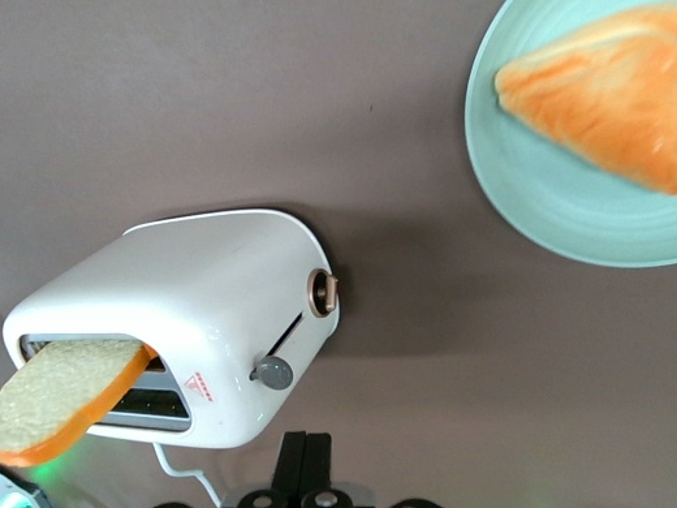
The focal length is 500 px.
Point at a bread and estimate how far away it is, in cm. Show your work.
Position in the image: (637, 90)
Edge pixels: (600, 20), (647, 186)
Span in pixels = √((647 - 600)² + (186 - 20)²) = 173 px
Real span ≈ 9.9 cm
Distance = focal length × real span / span in pixels = 500 × 9.9 / 173 = 28.6 cm
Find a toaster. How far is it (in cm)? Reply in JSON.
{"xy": [228, 292], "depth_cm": 32.7}
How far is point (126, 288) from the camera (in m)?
0.34
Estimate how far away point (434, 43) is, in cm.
32.4
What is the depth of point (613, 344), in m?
0.38
